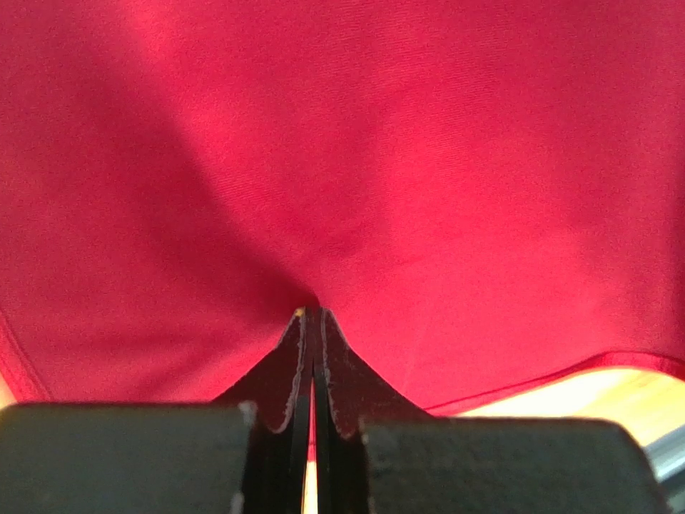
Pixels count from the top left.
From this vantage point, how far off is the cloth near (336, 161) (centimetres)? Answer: Approximately 13.3 centimetres.
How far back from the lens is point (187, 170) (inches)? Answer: Around 4.7 inches.
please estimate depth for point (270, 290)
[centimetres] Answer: It's roughly 14.3 centimetres from the lens.
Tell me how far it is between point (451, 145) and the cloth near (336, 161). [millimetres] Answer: Estimated: 38 millimetres.
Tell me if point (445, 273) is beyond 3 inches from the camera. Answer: Yes.
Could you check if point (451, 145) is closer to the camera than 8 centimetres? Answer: No.
